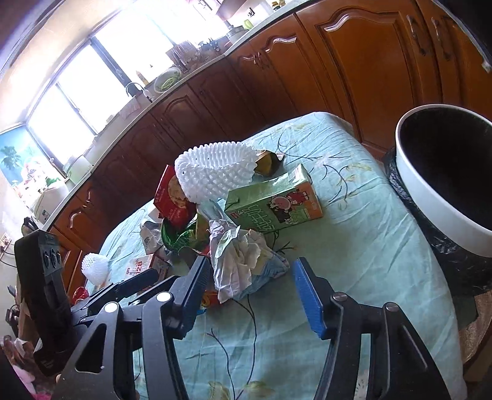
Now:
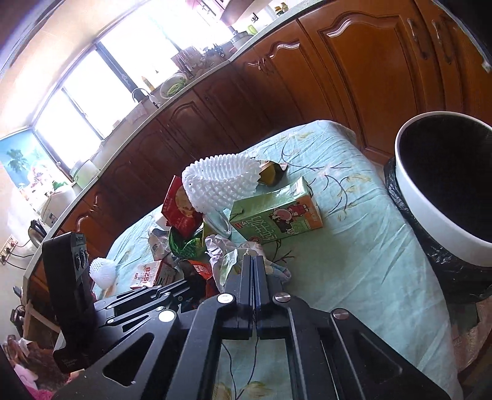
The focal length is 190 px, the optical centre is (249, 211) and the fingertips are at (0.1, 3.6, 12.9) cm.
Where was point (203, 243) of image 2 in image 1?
[197, 235]
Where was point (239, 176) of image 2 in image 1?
[235, 164]
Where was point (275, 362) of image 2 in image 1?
[275, 360]
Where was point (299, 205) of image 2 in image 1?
[299, 192]
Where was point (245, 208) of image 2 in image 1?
[241, 197]
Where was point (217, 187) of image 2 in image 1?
[212, 175]
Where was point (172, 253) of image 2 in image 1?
[165, 246]
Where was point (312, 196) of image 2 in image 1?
[311, 184]
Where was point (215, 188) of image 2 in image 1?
[210, 176]
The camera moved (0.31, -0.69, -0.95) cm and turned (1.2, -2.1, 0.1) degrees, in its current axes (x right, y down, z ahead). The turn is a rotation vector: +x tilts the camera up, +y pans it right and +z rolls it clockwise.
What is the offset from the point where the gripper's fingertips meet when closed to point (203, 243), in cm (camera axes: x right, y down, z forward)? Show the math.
Match in image 1: (197, 235)
Lens distortion: small
With the camera's turn undone = (197, 235) rotated by (-1.2, 2.1, -0.1) degrees = (204, 239)
Disparity in y = 239 - 243 = -4 px, too small to triangulate
Estimated depth ≈ 22.1 cm
Right of the camera ≈ -5.6 cm
Down from the camera ≈ 3.9 cm
Offset = (right, down, depth) - fingertips = (-5.6, 3.9, 22.1) - (0.1, 3.6, 12.9) = (-5.7, 0.3, 9.2) cm
Between the fingers? no
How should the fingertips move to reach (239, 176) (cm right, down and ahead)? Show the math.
Match in image 1: (235, 164)
Lens distortion: small
With the camera's turn undone = (235, 164) rotated by (-1.2, 2.1, -0.1) degrees = (242, 168)
Disparity in y = 168 - 176 = -8 px, too small to triangulate
Estimated depth ≈ 19.1 cm
Right of the camera = (x - centre x) * depth / focal length = (239 - 249) * 19.1 / 190 = -1.0 cm
Down from the camera = (y - centre y) * depth / focal length = (176 - 211) * 19.1 / 190 = -3.5 cm
Offset = (right, down, depth) - fingertips = (-1.0, -3.5, 19.1) - (0.1, 3.6, 12.9) = (-1.1, -7.1, 6.2) cm
Between the fingers? no
